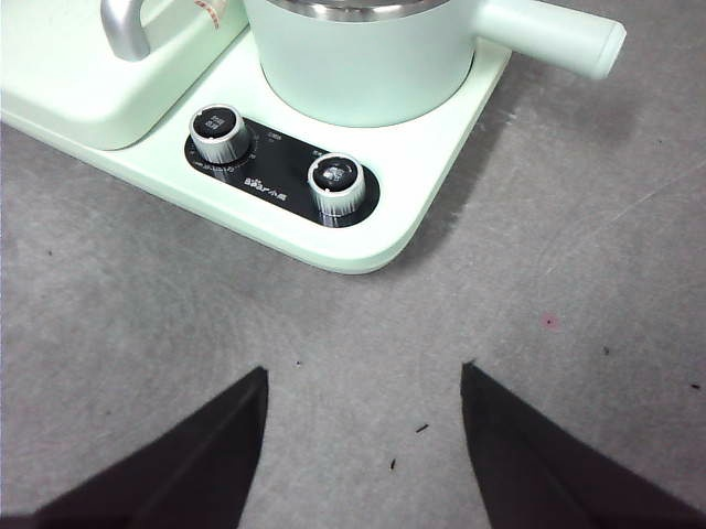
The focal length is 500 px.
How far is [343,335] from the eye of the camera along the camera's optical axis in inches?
12.67

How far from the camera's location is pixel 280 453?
11.39 inches

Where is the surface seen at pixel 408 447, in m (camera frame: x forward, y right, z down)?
(0.288, 0.027, 0.107)

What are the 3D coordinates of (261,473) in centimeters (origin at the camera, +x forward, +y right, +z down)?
(28.5, -5.7, 12.0)

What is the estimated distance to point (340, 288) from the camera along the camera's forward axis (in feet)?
1.11

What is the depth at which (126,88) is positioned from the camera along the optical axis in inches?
12.15

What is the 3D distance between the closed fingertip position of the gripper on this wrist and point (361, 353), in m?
0.20

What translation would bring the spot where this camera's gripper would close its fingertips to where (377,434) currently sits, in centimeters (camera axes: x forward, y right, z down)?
(16.9, 0.8, 7.1)

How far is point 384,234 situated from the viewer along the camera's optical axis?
0.29m

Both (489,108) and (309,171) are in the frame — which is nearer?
(309,171)

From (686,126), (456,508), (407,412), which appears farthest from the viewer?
(686,126)

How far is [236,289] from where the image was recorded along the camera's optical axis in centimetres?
34.0

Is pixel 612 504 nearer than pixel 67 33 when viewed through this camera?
Yes

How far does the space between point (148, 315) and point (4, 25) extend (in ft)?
0.74

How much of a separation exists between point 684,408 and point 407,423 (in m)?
0.16

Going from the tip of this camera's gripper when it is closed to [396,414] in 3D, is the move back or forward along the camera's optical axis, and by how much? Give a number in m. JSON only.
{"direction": "forward", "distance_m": 0.174}

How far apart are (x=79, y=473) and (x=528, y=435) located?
0.29 meters

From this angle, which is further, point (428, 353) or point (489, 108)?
point (489, 108)

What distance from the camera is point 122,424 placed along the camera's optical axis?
0.30 meters

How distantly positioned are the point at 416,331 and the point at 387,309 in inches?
0.94

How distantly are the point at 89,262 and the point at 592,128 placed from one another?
0.39m

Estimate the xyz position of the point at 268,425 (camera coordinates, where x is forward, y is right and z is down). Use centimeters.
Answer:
(29.7, -5.6, 9.7)

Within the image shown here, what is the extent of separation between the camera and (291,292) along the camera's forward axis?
0.34 metres

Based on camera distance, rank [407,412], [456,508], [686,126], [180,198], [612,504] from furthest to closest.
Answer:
[686,126]
[180,198]
[407,412]
[456,508]
[612,504]

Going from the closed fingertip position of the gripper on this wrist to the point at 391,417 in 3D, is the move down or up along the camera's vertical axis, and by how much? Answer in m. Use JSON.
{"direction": "down", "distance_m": 0.062}

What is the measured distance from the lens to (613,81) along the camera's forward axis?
1.364 feet

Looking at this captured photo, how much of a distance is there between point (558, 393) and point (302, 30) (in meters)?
0.26
